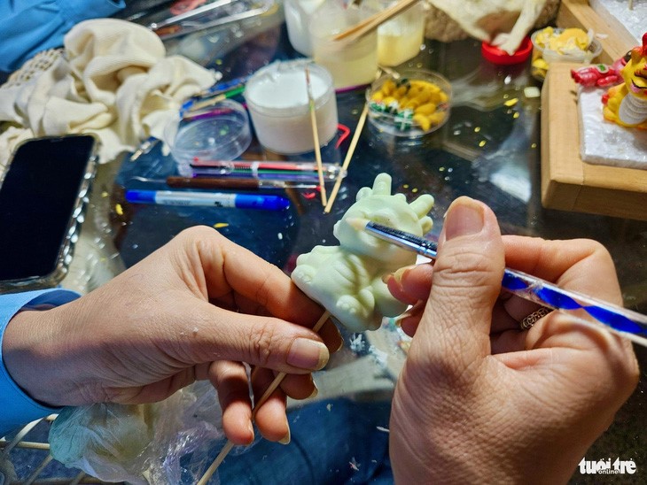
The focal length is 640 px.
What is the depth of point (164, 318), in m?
0.34
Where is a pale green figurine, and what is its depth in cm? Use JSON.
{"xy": [362, 258], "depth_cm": 34.8}
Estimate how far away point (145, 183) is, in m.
0.54
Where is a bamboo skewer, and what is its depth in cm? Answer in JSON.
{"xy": [315, 136], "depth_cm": 51.0}
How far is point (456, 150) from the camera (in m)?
0.52
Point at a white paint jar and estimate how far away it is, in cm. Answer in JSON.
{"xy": [291, 106], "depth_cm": 50.6}
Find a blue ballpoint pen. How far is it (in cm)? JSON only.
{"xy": [206, 199], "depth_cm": 50.9}
